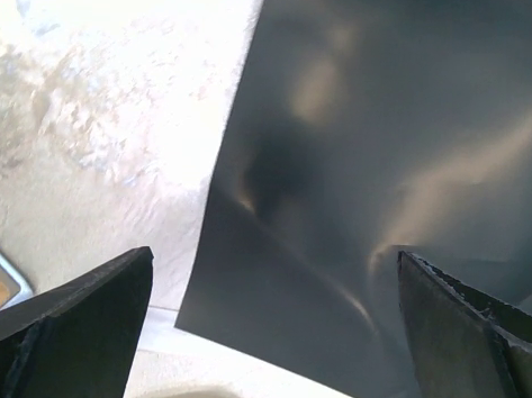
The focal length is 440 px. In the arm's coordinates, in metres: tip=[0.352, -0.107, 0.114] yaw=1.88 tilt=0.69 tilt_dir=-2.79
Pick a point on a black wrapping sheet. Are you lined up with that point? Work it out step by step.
Black wrapping sheet: pixel (443, 98)
Going straight down, the gripper lands at: (287, 204)
Offset right in the image ≈ 0.084 m
Offset up in the image ≈ 0.059 m
Image right, in the arm's axes = (cos(yaw), sin(yaw)) = (cos(1.88), sin(1.88)) = (-0.304, 0.953)
Image up, in the arm's axes = (-sin(yaw), cos(yaw)) = (-0.953, -0.304)
Move = offset right · image right + offset up · image up = 0.084 · (-0.304, 0.953) + 0.059 · (-0.953, -0.304) = (-0.082, 0.062) m
Target = tip + move = (0.352, -0.107) + (-0.082, 0.062) = (0.270, -0.045) m
Length of the move = √((-0.082)² + 0.062²) = 0.103 m
Lined up (within 0.02 m)? 0.103 ≥ 0.02, so no
